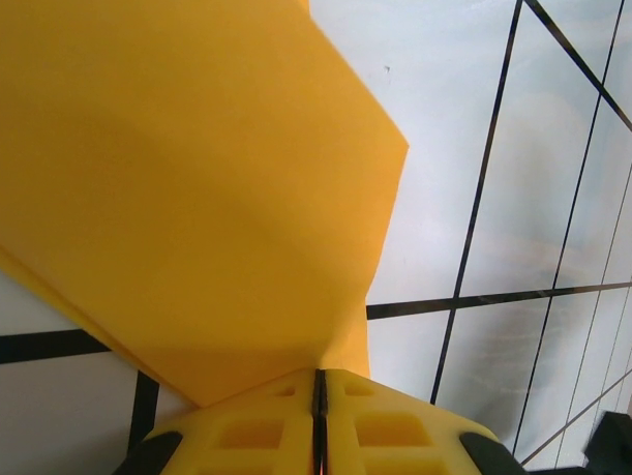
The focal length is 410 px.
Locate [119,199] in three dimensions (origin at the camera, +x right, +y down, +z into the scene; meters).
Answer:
(-0.028, -0.006, 0.059)

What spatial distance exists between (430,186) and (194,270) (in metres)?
0.071

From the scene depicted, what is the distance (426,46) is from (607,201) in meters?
0.205

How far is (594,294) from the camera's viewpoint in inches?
10.41

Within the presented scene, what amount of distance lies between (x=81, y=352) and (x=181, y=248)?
21 mm

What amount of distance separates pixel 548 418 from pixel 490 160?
19.8 centimetres

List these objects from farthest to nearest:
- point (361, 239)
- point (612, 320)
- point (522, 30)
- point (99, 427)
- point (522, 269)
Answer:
point (612, 320)
point (522, 269)
point (522, 30)
point (361, 239)
point (99, 427)

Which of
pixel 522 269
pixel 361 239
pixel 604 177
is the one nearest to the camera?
pixel 361 239

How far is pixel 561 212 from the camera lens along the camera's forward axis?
0.190 m

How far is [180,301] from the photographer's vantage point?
68 mm

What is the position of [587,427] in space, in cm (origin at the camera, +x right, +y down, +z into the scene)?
(22.5, 15.8, 33.7)

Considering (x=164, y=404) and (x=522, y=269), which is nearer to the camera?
(x=164, y=404)

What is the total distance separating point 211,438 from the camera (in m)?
0.063

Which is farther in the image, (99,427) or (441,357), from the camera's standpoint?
(441,357)

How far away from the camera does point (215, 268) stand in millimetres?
70

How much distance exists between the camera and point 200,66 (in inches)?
2.47

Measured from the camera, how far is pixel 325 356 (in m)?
0.091

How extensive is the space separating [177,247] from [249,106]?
2.7 centimetres

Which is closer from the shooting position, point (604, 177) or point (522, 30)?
point (522, 30)

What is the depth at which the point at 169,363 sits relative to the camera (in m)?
0.069

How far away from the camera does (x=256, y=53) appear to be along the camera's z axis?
2.71 inches

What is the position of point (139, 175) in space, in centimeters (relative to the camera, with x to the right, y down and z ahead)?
(-2.6, -0.9, 6.0)

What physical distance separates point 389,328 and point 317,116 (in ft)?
0.204
